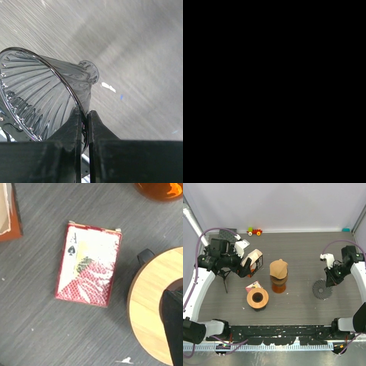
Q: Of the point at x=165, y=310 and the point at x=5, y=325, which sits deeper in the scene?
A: The point at x=5, y=325.
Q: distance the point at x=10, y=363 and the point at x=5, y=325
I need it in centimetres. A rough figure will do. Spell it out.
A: Five centimetres.
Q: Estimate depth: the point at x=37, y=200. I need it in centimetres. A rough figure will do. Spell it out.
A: Thirty-seven centimetres.
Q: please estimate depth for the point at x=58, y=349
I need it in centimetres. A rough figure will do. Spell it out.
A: Thirty-nine centimetres.
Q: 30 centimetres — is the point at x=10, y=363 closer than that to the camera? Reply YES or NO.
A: NO.
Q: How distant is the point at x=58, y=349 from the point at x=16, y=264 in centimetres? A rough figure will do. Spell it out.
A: Twelve centimetres.
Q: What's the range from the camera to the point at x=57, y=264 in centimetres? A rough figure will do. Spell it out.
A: Thirty-eight centimetres.
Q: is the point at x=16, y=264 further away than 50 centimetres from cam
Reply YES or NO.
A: NO.
